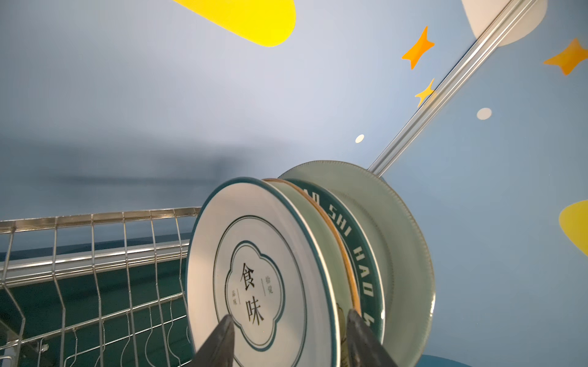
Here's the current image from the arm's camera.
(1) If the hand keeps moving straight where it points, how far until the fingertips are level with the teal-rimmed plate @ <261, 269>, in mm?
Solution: 59
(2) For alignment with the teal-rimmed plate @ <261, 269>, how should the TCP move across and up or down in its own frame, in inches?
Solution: left: 0.9 and down: 1.3
